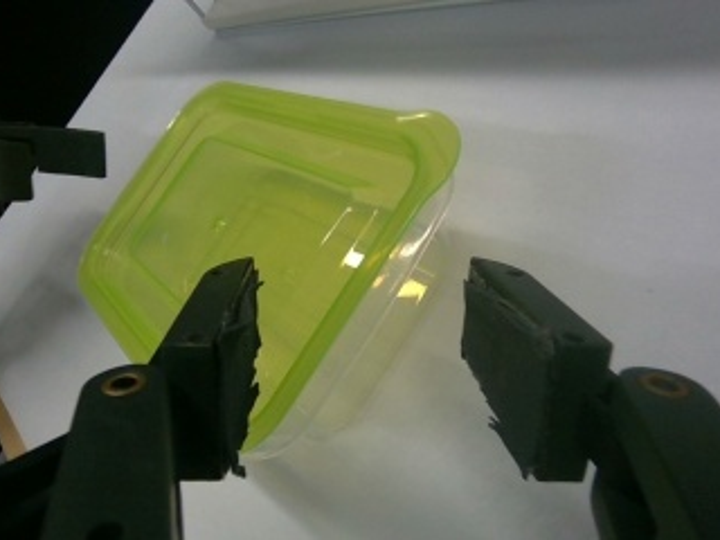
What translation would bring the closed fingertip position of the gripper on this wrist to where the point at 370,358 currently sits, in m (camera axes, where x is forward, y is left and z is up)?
(0.062, -0.004, -0.025)

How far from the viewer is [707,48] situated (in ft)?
0.530

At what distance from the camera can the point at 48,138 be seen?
23.6 cm

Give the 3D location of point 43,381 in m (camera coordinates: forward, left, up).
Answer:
(0.278, 0.190, -0.067)

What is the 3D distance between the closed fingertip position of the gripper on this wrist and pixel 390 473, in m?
0.072

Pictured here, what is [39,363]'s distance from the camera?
289 millimetres

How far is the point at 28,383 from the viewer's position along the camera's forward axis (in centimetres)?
28.6

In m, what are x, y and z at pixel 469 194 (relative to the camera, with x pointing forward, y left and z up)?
(0.183, -0.040, 0.028)

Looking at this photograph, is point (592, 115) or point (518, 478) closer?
point (518, 478)

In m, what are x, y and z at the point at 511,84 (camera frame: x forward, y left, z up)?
(0.196, -0.059, 0.073)

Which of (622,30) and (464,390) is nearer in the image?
(464,390)

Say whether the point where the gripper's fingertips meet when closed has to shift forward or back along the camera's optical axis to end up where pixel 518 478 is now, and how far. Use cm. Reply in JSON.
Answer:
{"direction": "forward", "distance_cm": 2.3}

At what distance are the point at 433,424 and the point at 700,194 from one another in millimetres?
101

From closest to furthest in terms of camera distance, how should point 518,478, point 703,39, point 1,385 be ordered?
point 518,478 < point 703,39 < point 1,385

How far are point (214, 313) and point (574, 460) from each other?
0.058 m

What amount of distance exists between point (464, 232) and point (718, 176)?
72 millimetres

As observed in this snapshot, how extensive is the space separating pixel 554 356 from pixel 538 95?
0.145m

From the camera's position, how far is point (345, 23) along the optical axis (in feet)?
0.902

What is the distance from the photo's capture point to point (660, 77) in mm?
166

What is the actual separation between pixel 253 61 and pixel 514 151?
0.666ft

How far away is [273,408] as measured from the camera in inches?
4.89

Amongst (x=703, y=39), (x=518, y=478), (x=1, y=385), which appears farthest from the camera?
(x=1, y=385)

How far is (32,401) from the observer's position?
0.902ft

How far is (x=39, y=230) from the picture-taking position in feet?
1.219

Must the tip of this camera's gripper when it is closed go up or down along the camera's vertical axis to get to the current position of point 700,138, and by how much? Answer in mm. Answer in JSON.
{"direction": "up", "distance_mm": 45}

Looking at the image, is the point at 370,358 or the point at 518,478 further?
the point at 370,358

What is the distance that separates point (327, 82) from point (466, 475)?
205mm
